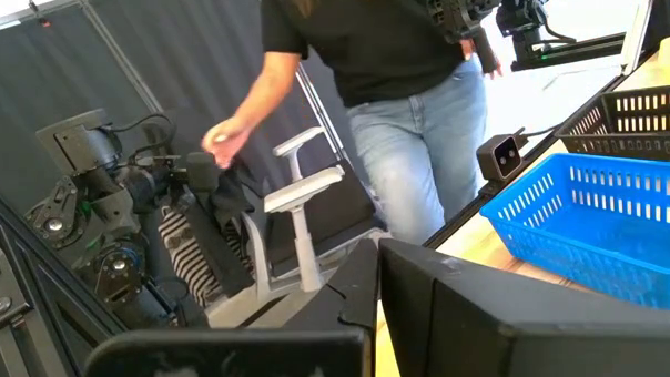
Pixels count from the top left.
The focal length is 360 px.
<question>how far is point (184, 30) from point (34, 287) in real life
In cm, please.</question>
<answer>Roughly 176.5 cm in a straight line.</answer>
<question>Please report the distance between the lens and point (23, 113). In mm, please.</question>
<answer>About 1553 mm from the camera.</answer>
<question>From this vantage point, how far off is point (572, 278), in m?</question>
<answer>Estimated at 0.284 m.</answer>
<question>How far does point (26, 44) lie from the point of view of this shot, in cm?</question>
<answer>I'd say 153.6 cm.</answer>
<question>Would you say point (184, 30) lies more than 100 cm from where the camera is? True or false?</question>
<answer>True.</answer>
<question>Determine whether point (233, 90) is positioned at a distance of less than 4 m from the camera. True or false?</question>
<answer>True.</answer>
